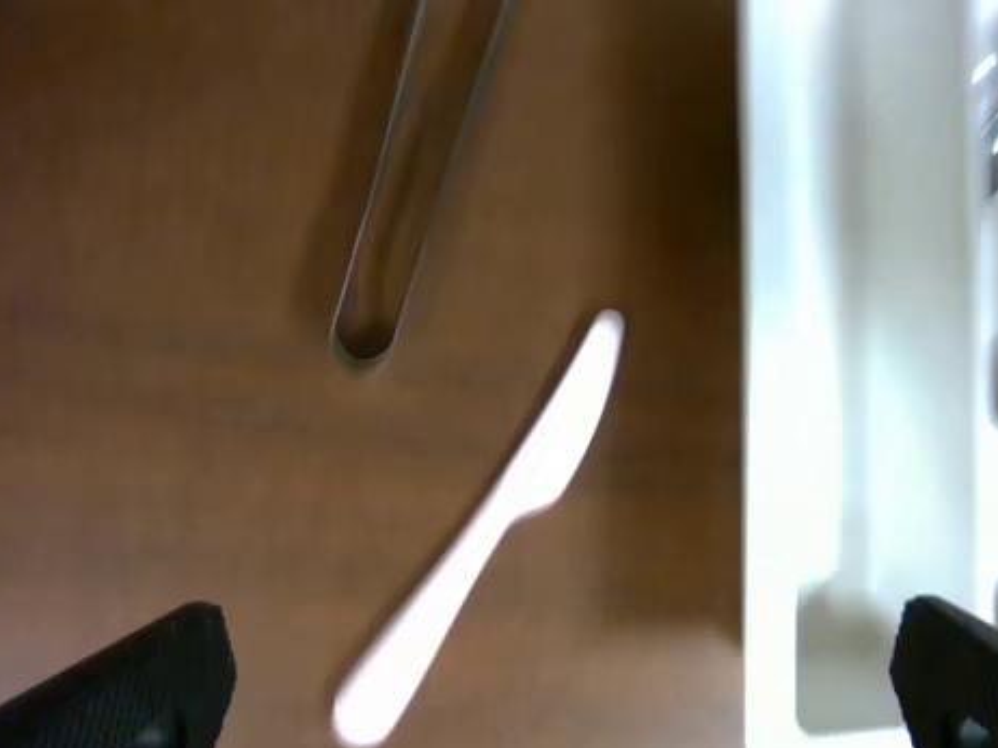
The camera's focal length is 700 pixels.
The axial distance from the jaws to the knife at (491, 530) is 13.8 centimeters.
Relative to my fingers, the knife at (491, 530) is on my left.
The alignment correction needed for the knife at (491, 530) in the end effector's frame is 2.8 centimeters left and 8.8 centimeters down.
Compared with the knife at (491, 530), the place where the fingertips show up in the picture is lower.
